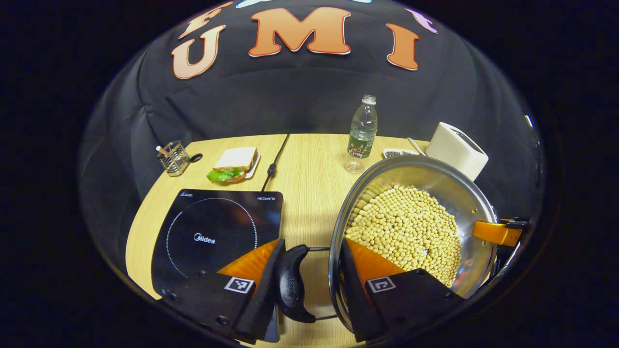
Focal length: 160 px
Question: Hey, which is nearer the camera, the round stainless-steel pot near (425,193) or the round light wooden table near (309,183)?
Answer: round stainless-steel pot

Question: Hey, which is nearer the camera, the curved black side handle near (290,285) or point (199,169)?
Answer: curved black side handle near (290,285)

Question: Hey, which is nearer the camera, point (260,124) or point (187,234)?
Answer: point (187,234)

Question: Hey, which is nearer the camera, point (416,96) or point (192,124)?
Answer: point (416,96)

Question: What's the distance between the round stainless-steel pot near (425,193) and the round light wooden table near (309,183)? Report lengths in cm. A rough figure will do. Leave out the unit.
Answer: 25

